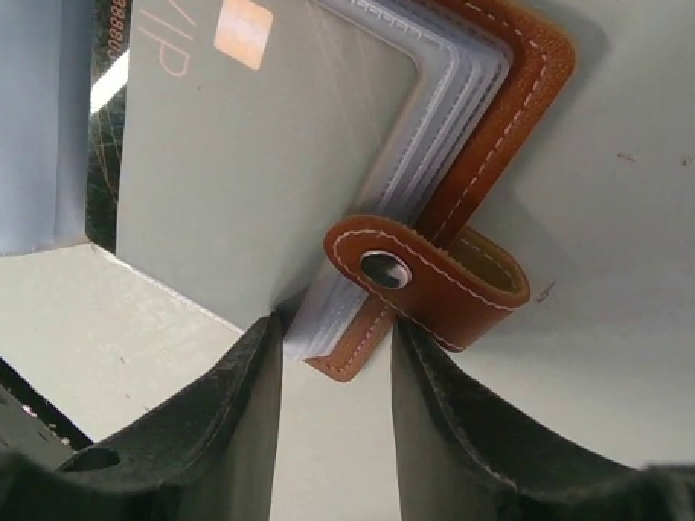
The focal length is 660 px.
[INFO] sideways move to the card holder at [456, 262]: 22 millimetres to the right
